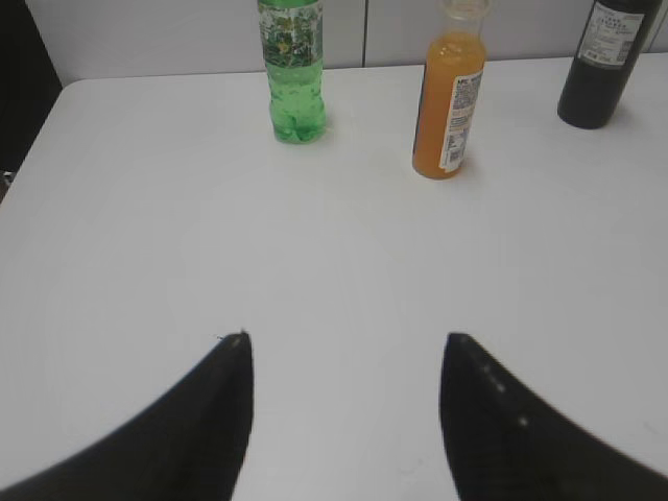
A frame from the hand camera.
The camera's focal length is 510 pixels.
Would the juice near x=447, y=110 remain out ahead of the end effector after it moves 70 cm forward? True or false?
false

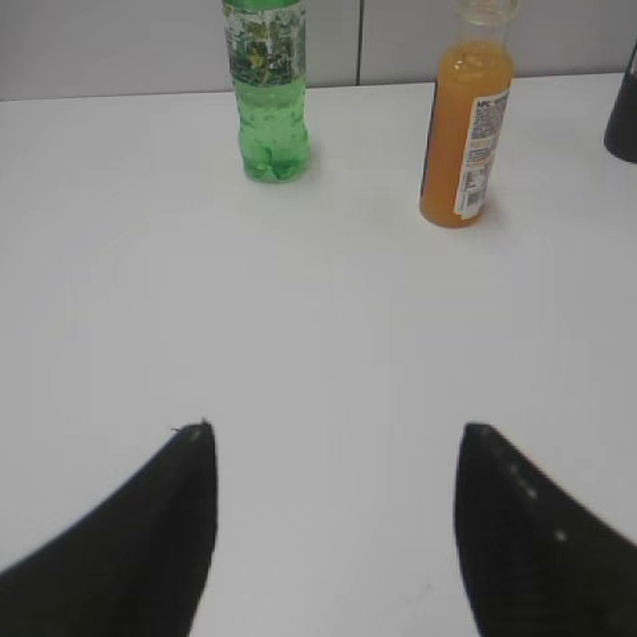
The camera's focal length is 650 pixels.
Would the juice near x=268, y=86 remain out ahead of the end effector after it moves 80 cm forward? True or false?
false

